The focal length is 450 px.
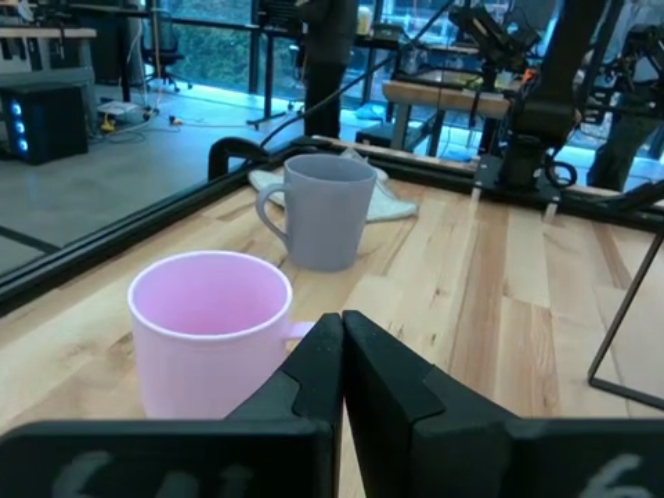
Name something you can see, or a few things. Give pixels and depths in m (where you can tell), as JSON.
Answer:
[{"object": "grey cloth", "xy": [383, 206], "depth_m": 0.610}, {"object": "pink mug", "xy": [213, 332]}, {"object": "blue-grey mug", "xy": [321, 208], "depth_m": 0.409}]

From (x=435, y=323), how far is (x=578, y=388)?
0.114m

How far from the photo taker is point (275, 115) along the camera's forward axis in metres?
4.435

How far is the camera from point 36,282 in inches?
14.16

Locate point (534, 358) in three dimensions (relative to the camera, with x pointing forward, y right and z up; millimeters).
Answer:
(369, 161, -88)

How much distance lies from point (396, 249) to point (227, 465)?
48.7 centimetres

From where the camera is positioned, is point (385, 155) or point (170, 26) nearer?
point (385, 155)

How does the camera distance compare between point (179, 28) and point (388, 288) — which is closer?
point (388, 288)

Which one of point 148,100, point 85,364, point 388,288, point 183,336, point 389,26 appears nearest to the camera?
point 183,336

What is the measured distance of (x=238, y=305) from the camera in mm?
276

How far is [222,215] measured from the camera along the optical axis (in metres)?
0.543

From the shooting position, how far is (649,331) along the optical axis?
0.425 m

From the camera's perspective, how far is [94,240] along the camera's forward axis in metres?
0.421

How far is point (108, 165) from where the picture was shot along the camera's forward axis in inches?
117.13

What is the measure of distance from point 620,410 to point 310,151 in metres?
0.600

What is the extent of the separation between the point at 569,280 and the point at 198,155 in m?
3.194

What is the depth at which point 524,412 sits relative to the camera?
0.313 meters

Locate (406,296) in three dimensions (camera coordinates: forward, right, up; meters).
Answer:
(0.429, 0.069, -0.045)
